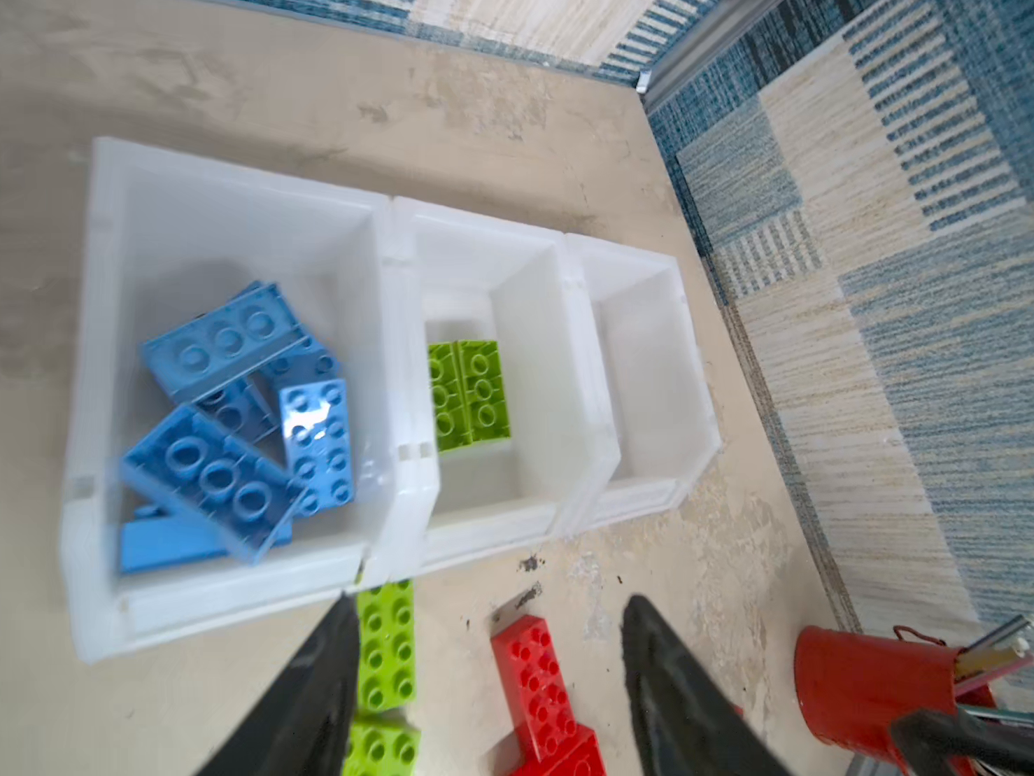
If the lime green brick @ (x=387, y=686) were knocked directly away from the blue lego @ (x=210, y=351), would it slide toward the right or left edge of the picture?
right
Zoomed in at the bottom of this image and scrolling up, which of the lime green brick @ (x=387, y=686) or the blue lego @ (x=210, y=351) comes into view first?
the lime green brick
Working up from the photo's lower edge, would the lime green brick @ (x=387, y=686) be met sooner than the blue lego @ (x=210, y=351)?
yes
Reading the image from right to left, which do you come to first, the blue lego @ (x=210, y=351) or the lime green brick @ (x=387, y=686)?
the lime green brick
